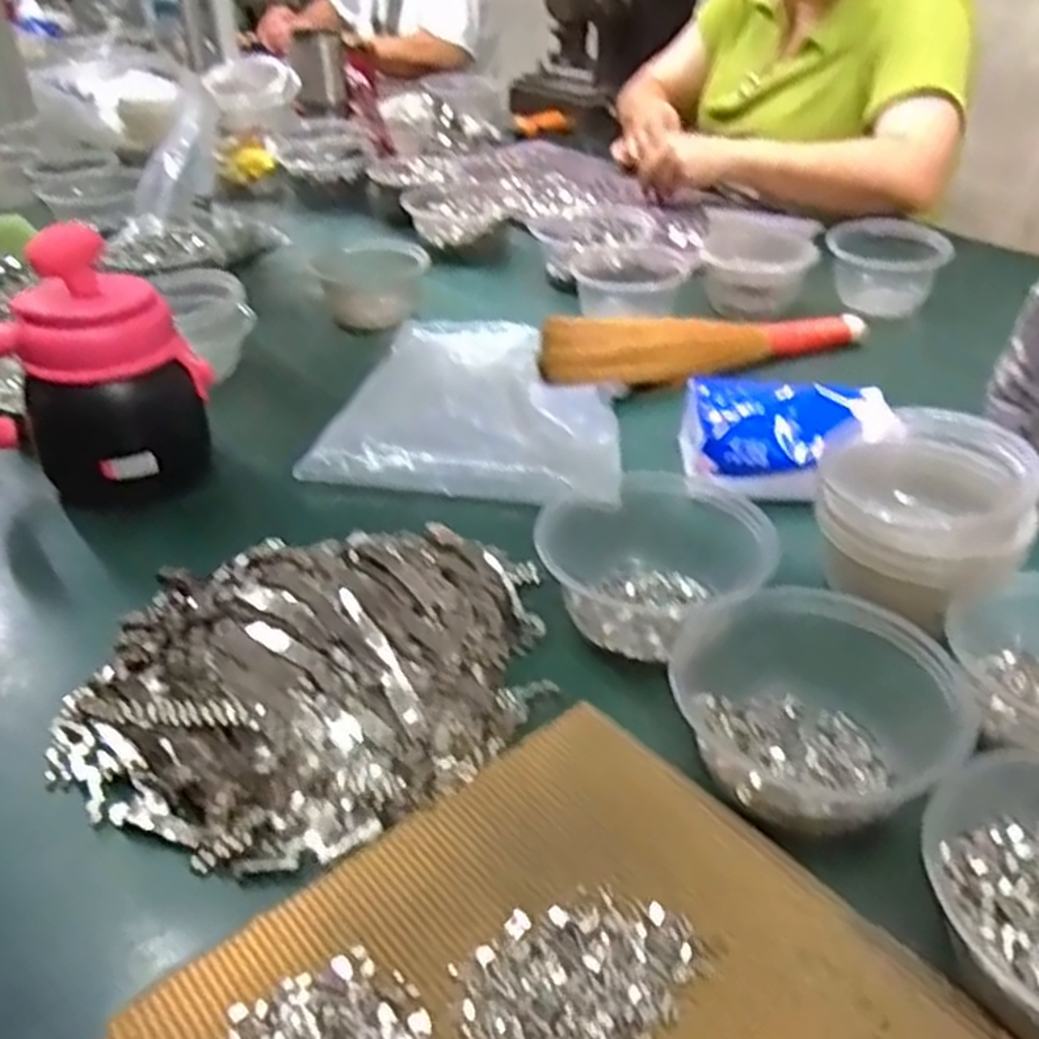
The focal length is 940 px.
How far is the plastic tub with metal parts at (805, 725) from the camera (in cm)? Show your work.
Edges: (677, 707), (978, 707)
Actual size across the view ≈ 15.0 cm
Size in pixels = 978 − 677 = 301 px
Distance from the camera = focal length × actual size / size in pixels = 940 × 15.0 / 301 = 46.8 cm
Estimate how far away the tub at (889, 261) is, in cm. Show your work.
Edges: (826, 248), (954, 248)
Actual size across the view ≈ 12.9 cm
Size in pixels = 954 − 826 = 128 px
Distance from the camera = focal length × actual size / size in pixels = 940 × 12.9 / 128 = 94.7 cm
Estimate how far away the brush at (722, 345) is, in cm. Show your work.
Edges: (540, 345), (858, 343)
Actual size across the view ≈ 28.0 cm
Size in pixels = √((858 − 540)² + (345 − 343)²) = 318 px
Distance from the camera = focal length × actual size / size in pixels = 940 × 28.0 / 318 = 82.8 cm
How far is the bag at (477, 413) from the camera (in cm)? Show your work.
Edges: (295, 464), (619, 495)
Actual size across the view ≈ 26.4 cm
Size in pixels = √((619 − 295)² + (495 − 464)²) = 325 px
Distance from the camera = focal length × actual size / size in pixels = 940 × 26.4 / 325 = 76.4 cm
